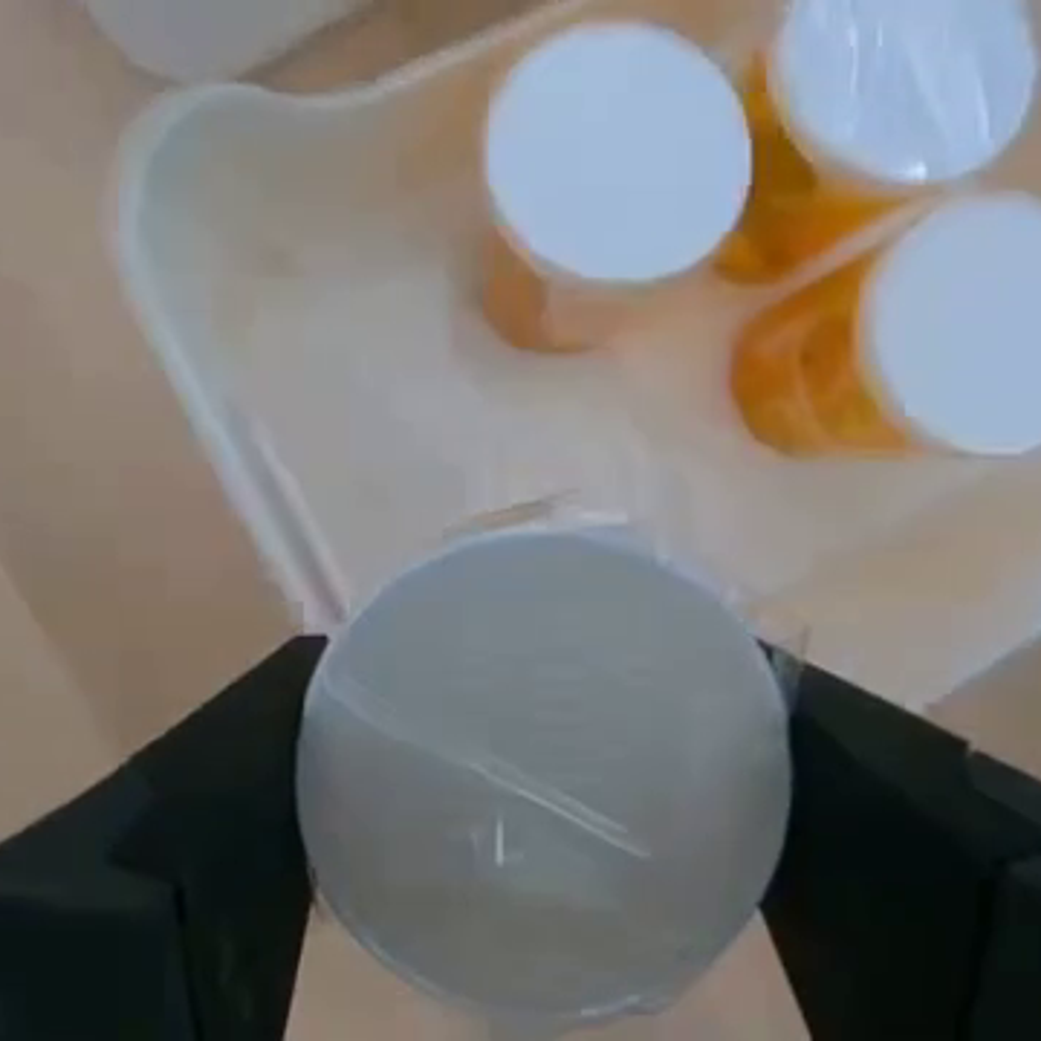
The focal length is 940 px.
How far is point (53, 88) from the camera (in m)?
0.216
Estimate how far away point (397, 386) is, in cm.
21.9
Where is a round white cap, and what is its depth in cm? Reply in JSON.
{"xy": [900, 73], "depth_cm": 15.8}
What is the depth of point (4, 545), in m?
0.212
